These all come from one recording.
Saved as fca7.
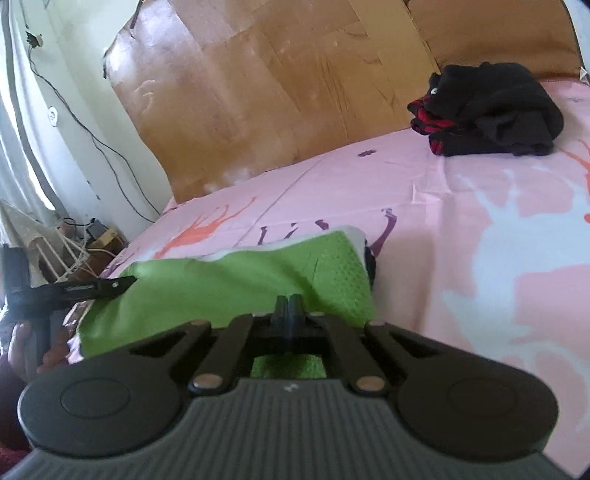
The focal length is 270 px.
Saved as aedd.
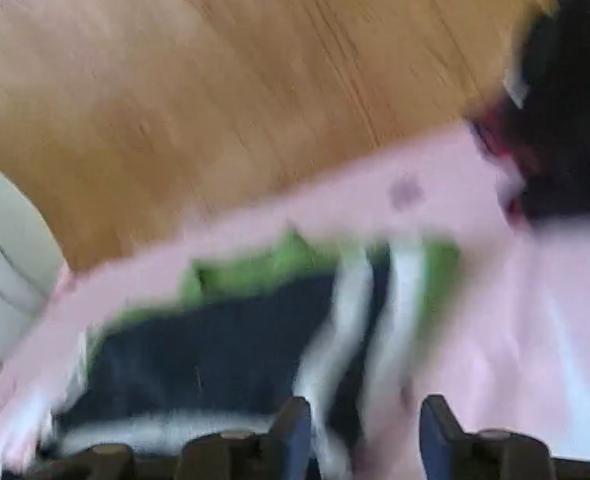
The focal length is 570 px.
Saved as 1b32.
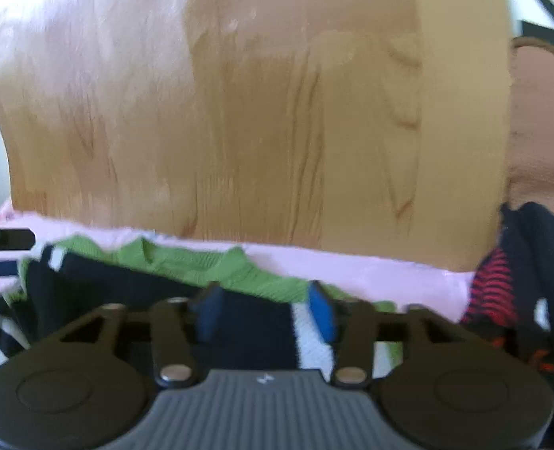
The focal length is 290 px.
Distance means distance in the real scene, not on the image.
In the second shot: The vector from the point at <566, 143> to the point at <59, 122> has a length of 57.4 cm.
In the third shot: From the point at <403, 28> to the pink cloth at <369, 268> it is 20.3 cm.
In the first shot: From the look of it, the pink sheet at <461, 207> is 17.2 cm from the camera.
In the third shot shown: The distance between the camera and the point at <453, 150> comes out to 19.3 cm.
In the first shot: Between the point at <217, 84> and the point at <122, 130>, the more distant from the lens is the point at <122, 130>.
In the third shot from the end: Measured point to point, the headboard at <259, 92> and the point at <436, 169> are 37.4 cm apart.
